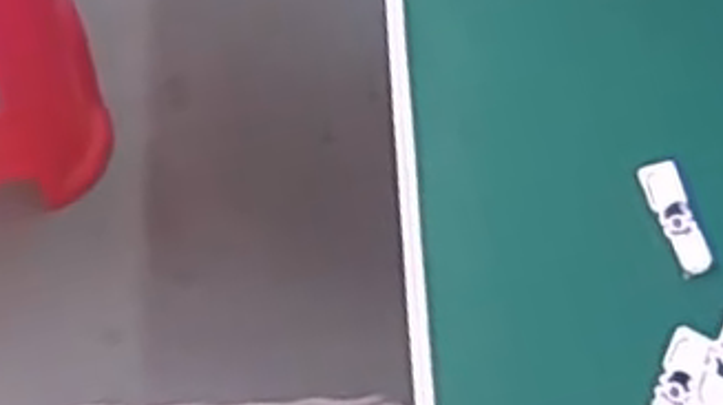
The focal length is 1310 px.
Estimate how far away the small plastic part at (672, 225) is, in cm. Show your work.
Edge pixels: (652, 163), (699, 277)
True size ~ 3.6 cm
Size in pixels = sqrt((699 - 652)**2 + (277 - 163)**2) = 123 px
Distance from the camera = focal length * true size / size in pixels = 1310 * 3.6 / 123 = 38.3 cm
